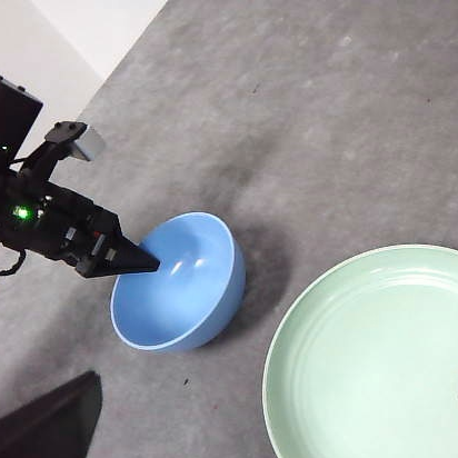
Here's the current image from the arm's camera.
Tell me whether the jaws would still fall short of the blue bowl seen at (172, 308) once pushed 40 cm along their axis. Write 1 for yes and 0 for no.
0
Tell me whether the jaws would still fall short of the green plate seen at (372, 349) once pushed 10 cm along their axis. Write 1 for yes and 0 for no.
1
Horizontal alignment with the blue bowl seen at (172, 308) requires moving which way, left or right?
Left.
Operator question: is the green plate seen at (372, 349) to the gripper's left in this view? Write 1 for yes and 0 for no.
0
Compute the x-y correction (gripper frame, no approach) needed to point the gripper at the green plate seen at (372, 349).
6.9 cm right, 12.4 cm down.
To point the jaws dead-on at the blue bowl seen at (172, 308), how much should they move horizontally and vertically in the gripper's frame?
10.4 cm left, 14.0 cm down.
